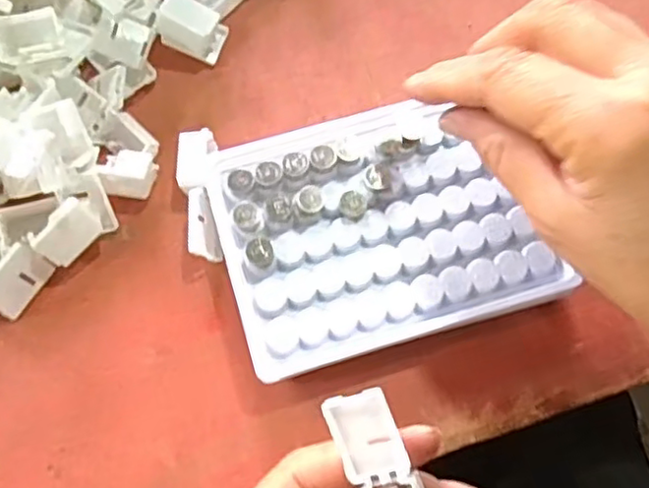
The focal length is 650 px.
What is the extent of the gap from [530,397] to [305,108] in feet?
0.518

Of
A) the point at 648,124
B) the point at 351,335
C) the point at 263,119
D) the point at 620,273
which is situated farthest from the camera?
the point at 263,119

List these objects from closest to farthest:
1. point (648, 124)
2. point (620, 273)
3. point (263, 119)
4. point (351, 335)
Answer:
point (648, 124)
point (620, 273)
point (351, 335)
point (263, 119)

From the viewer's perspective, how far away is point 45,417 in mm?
251

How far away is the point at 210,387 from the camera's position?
0.256 metres

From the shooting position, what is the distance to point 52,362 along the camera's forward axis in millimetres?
260

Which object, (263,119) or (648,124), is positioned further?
(263,119)

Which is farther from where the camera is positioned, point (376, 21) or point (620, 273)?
point (376, 21)

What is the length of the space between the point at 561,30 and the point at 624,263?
7.3 centimetres

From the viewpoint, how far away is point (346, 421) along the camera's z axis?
0.649ft

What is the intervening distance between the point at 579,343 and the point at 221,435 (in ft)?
0.484

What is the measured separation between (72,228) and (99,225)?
0.039ft

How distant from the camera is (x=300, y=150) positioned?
0.262m

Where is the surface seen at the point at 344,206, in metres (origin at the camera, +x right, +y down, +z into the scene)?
(0.008, -0.015, 0.254)

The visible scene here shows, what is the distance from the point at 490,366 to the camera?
0.258m

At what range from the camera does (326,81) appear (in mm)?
301

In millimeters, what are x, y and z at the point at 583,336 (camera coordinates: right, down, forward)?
(105, 38, 262)

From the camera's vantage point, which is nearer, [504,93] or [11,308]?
[504,93]

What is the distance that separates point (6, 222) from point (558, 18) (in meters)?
0.226

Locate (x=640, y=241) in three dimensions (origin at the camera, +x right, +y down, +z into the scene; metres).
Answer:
(0.089, -0.001, 0.181)

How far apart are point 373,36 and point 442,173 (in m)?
0.087

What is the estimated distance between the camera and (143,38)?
28.7 cm

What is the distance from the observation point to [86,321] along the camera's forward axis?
0.869 feet
